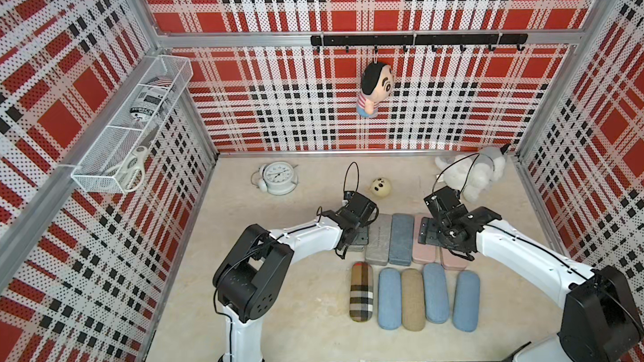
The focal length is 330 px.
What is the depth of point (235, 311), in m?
0.54
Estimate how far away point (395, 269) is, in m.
0.93
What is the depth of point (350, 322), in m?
0.84
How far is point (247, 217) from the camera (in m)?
1.09
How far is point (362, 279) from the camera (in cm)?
87.7
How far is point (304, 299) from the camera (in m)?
0.89
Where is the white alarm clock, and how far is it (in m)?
(276, 178), 1.109 m
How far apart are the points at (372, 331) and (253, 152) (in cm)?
81.0
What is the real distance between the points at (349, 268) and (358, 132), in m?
0.53
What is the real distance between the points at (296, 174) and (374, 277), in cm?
46.2
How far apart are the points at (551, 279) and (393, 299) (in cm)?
45.0
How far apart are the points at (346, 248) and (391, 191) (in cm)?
34.0
